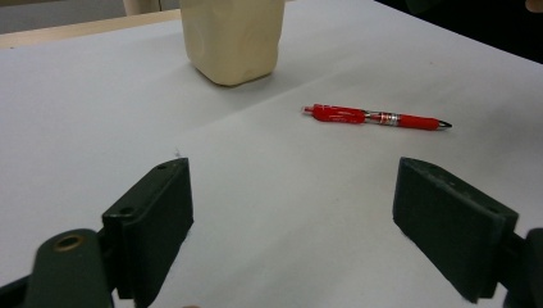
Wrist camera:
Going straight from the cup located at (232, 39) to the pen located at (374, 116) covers 15.3 centimeters.
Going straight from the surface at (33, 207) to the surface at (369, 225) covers 22.1 centimeters.
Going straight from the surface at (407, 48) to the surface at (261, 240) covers 39.2 centimeters.
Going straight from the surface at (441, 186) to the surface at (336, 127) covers 19.4 centimeters.
